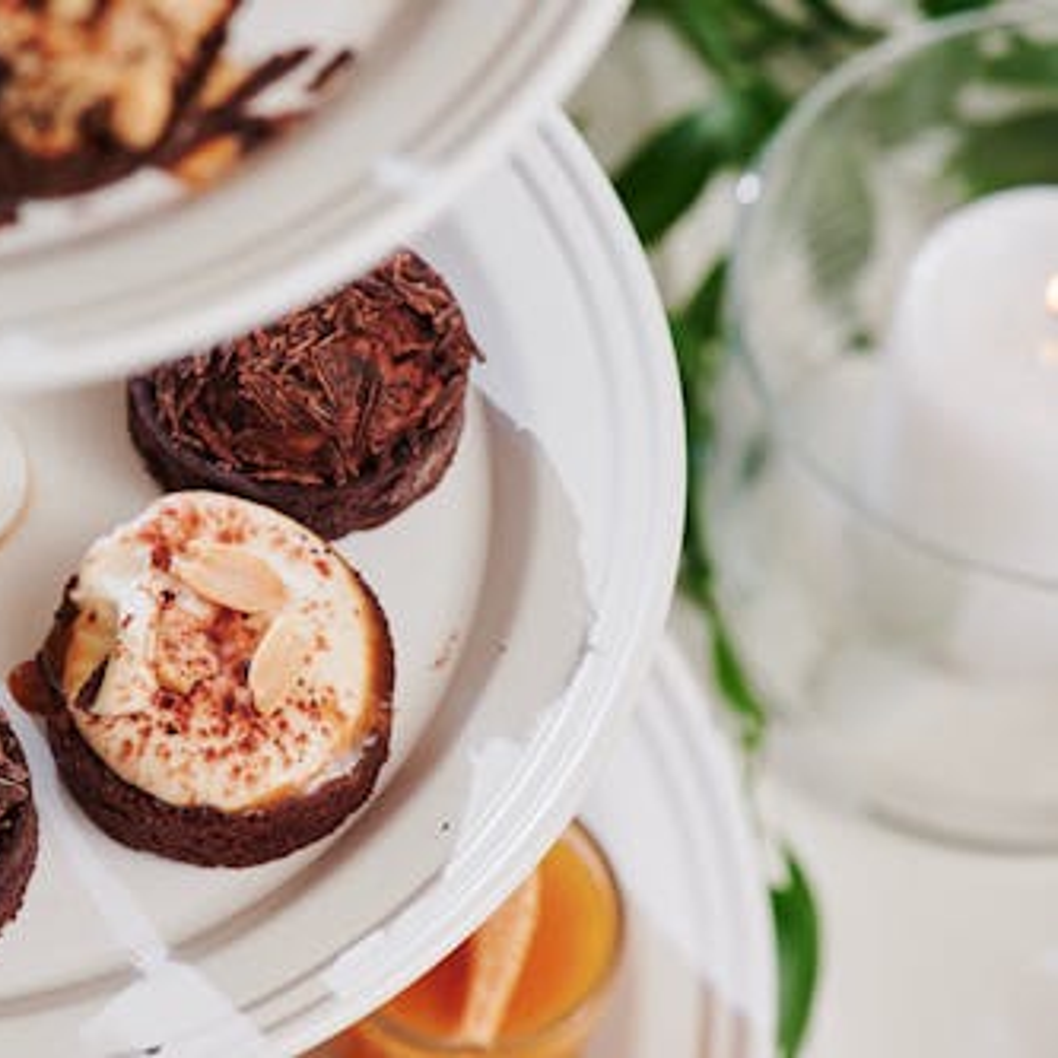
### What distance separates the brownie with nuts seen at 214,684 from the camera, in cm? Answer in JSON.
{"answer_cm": 65.2}

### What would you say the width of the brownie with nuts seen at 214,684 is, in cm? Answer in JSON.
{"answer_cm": 6.5}

